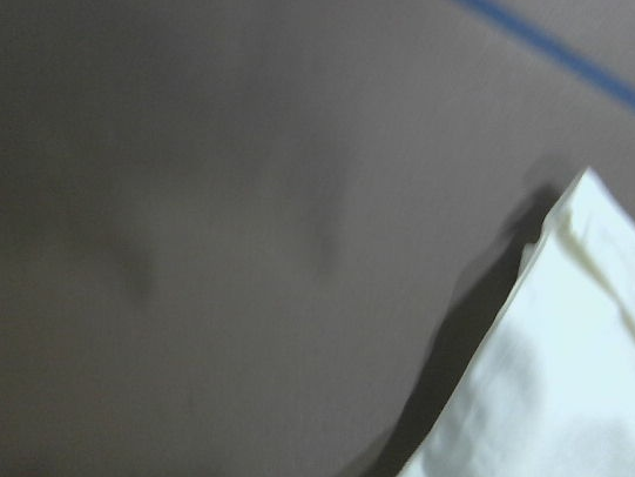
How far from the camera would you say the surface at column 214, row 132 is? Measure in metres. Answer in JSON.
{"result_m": 0.239}
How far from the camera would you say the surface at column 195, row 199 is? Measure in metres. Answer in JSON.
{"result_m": 0.239}
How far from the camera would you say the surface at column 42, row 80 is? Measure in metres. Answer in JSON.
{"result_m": 0.227}
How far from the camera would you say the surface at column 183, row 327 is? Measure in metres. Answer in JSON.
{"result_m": 0.240}
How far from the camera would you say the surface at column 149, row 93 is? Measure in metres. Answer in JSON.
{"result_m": 0.234}
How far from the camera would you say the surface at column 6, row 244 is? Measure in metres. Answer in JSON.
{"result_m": 0.226}
